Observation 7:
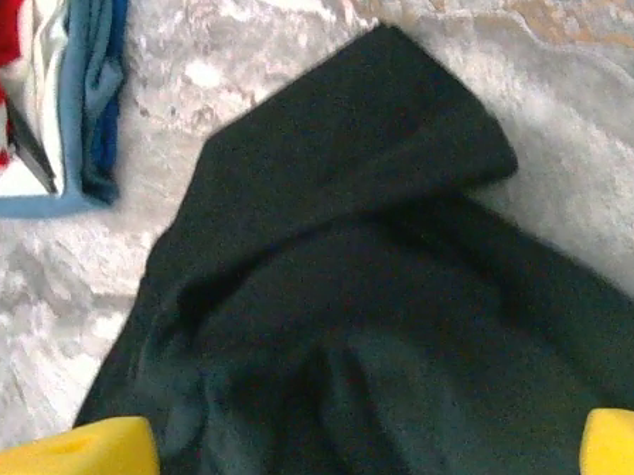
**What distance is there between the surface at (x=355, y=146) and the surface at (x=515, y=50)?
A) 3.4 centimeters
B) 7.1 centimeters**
B

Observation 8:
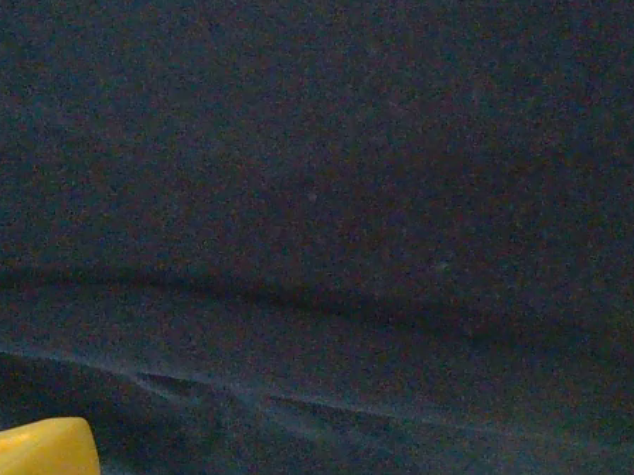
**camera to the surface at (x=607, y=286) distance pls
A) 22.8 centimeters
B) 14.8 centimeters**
B

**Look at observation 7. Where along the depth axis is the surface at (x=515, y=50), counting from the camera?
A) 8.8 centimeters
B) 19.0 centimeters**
B

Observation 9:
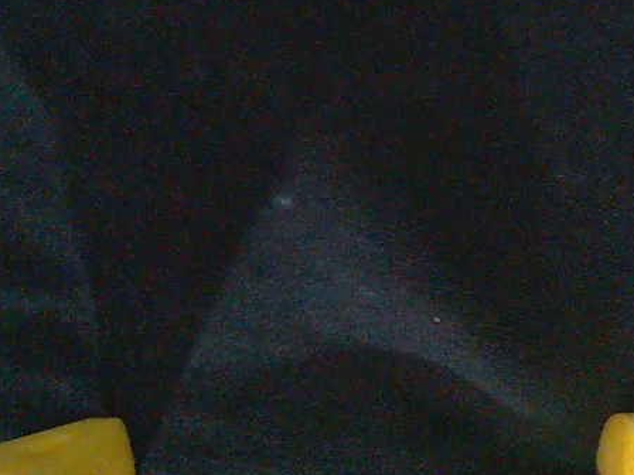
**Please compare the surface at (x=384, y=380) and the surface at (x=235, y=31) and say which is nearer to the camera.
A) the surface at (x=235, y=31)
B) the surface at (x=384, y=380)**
A

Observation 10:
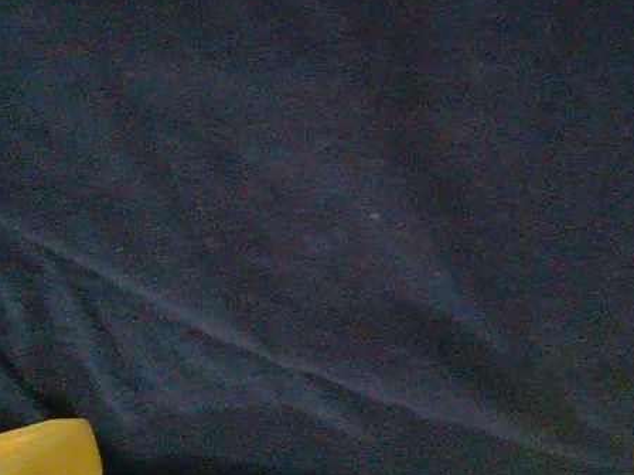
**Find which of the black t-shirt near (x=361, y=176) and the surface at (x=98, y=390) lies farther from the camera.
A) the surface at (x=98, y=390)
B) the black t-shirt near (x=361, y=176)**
A

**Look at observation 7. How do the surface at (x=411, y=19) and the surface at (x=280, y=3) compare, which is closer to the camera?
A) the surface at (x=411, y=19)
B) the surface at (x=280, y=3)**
A

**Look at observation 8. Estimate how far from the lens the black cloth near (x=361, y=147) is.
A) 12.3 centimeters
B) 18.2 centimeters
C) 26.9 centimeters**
B

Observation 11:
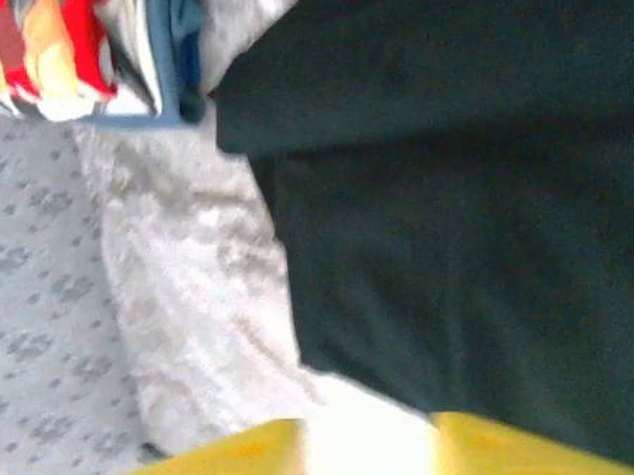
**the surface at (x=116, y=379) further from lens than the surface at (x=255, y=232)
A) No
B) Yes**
B

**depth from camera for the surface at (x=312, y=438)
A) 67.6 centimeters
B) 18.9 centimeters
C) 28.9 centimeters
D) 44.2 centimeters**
D

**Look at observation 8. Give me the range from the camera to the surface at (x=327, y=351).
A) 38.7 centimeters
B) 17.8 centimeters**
B

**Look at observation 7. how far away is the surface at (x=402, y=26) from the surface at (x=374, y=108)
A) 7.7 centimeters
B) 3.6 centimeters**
B

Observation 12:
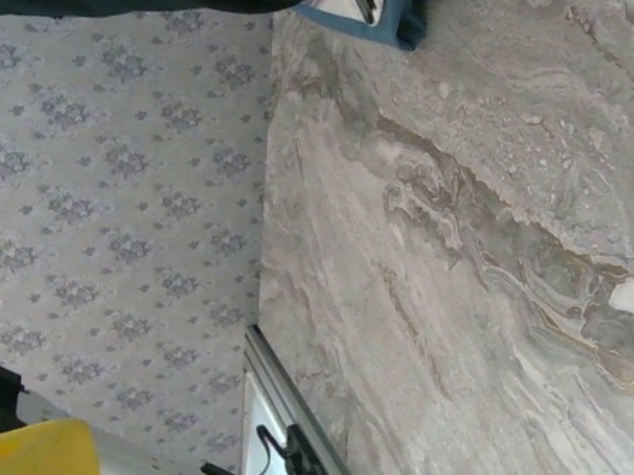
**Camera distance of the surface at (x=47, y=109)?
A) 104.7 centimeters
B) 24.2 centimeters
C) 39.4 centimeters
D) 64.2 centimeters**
D

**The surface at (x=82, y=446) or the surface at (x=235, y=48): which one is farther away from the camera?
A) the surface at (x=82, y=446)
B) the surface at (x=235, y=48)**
B

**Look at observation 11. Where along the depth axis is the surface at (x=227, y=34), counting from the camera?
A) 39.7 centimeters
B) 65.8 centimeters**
A

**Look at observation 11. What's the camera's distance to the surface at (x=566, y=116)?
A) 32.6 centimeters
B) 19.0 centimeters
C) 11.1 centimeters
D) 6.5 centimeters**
B

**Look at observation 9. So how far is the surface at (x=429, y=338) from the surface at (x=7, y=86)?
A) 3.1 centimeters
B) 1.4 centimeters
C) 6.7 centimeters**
C

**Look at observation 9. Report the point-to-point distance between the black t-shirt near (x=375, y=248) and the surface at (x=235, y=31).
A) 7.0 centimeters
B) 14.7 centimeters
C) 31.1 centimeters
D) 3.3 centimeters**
D

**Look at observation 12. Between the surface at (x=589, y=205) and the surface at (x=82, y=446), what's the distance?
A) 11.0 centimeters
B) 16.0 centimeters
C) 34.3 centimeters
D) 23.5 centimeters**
D

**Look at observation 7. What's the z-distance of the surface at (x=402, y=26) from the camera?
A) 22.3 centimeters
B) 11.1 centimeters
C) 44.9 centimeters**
A

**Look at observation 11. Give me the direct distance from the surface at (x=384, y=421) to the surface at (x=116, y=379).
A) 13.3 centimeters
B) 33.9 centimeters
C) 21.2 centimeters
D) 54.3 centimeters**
D

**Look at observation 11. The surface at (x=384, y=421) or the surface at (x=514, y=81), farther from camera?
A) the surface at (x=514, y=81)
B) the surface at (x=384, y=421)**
B

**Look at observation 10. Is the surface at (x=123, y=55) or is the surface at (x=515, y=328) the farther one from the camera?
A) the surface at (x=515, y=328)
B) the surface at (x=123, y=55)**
B

